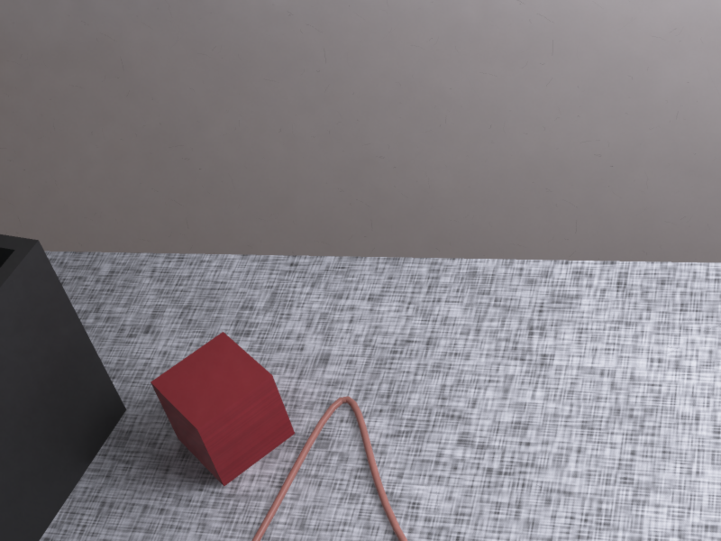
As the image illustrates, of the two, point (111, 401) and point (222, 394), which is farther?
point (111, 401)

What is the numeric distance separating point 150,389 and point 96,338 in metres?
0.058

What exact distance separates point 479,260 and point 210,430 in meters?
0.184

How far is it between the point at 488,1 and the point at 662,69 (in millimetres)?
120

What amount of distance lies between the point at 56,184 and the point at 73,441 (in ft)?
1.488

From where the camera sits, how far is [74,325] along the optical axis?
61.0 centimetres

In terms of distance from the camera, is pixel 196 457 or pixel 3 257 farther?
pixel 196 457

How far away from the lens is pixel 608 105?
84.4 centimetres

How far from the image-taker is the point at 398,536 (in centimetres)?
56.1

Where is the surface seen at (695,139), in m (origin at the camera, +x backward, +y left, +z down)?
(-0.847, -0.223, -0.087)

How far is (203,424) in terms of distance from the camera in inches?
22.82

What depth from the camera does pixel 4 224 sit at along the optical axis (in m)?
1.087

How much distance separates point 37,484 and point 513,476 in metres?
0.223

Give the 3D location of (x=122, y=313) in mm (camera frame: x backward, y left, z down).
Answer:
(-713, 134, 24)

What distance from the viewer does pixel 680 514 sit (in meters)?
0.542

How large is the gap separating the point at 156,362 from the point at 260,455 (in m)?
0.098

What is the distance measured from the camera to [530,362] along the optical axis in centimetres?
62.3

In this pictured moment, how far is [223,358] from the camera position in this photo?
1.994ft

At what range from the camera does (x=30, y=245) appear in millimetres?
576

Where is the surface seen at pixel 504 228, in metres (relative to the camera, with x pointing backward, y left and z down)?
(-0.947, -0.107, -0.031)
